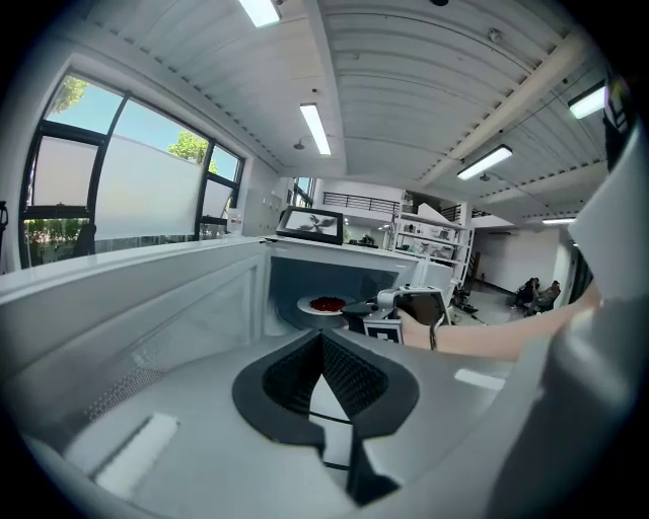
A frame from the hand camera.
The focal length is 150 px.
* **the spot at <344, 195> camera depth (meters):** 5.13
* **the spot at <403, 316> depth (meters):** 0.20
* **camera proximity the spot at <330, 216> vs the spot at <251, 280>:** spot at <251, 280>
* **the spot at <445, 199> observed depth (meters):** 3.26
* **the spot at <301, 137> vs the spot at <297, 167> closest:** spot at <301, 137>
